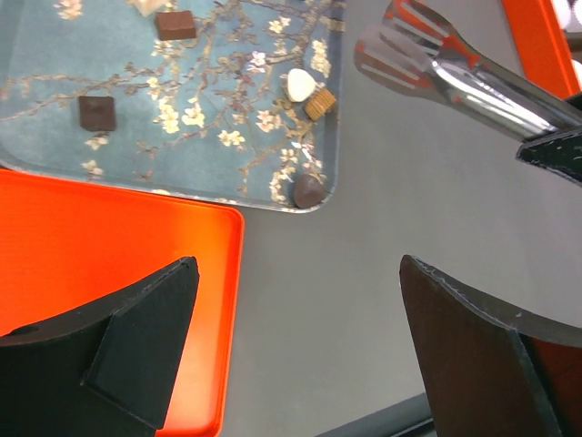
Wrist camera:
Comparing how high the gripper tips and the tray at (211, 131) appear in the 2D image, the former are lower.
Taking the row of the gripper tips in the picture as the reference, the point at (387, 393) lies below it.
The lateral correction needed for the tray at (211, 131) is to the left.
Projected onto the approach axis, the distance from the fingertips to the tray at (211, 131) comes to 0.200 meters.
